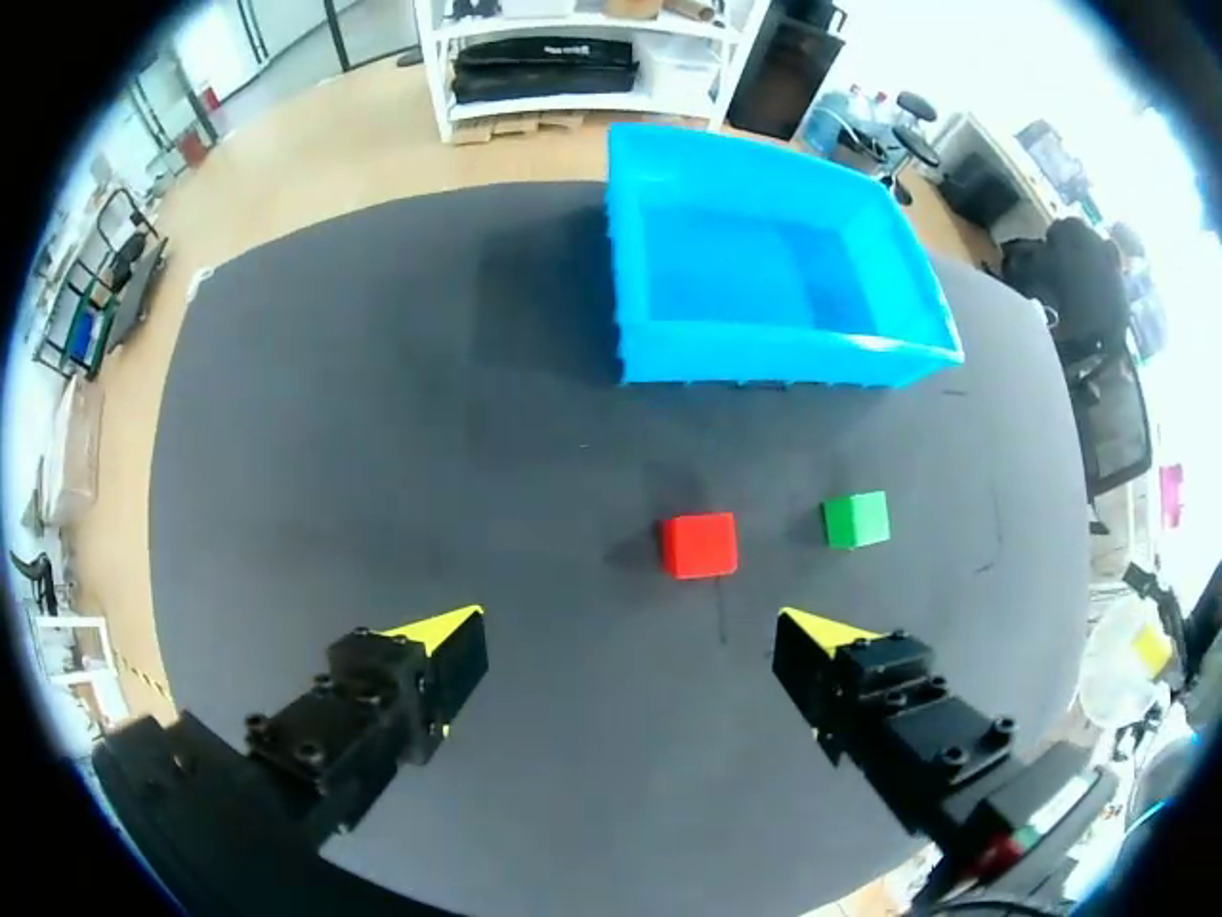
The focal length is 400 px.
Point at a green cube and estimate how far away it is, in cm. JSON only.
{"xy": [854, 520], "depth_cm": 20.2}
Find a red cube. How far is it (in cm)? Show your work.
Position in the image: (697, 543)
Edge pixels: (696, 514), (702, 577)
Span in the image = √((702 - 696)² + (577 - 514)²) = 63 px
True span ≈ 3.1 cm
Depth = focal length × true span / span in the image = 400 × 3.1 / 63 = 19.7 cm
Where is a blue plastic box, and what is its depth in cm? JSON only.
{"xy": [770, 266], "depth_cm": 25.7}
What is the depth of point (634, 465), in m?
0.222
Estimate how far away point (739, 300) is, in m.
0.246
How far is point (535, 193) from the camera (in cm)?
25.3
